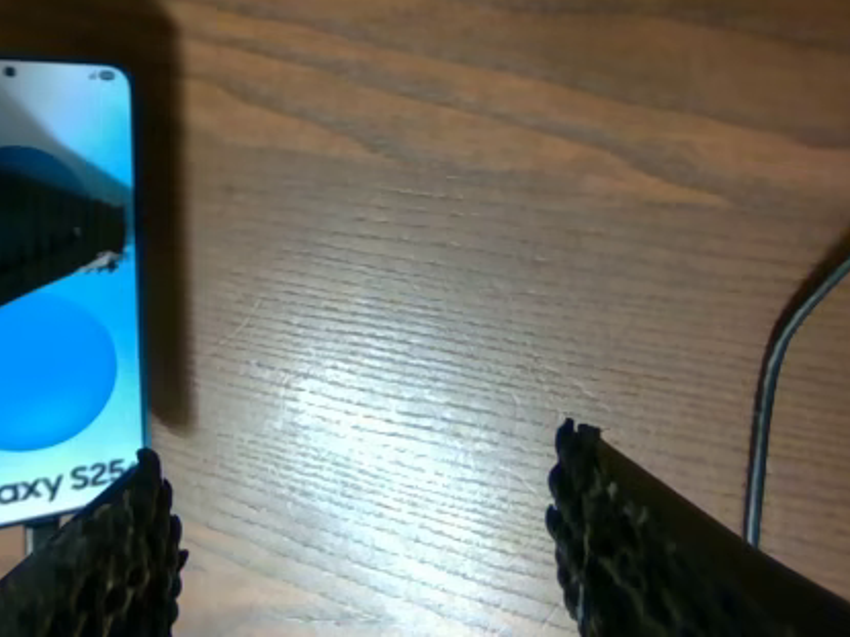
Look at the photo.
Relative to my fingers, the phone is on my left.
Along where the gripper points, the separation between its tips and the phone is 4.5 in.
